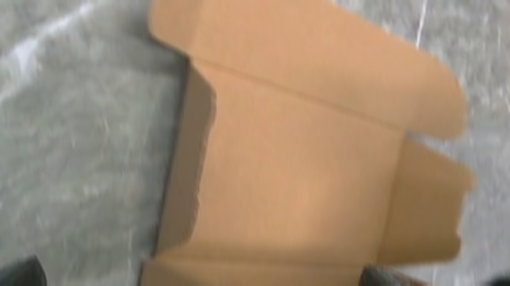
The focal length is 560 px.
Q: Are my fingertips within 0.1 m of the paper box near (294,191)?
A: no
